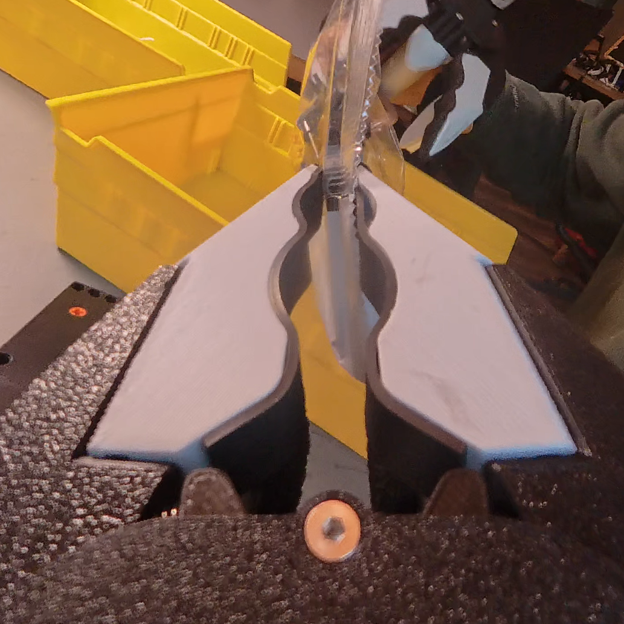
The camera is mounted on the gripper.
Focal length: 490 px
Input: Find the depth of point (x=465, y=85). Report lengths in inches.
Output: 10.3 in
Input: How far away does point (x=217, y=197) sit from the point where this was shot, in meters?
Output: 0.430 m
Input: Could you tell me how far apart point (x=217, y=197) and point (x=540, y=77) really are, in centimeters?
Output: 104.6 cm
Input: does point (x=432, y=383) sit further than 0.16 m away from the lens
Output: no
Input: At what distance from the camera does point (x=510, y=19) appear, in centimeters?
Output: 117.5 cm
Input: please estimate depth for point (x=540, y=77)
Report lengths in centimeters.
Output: 108.7 cm
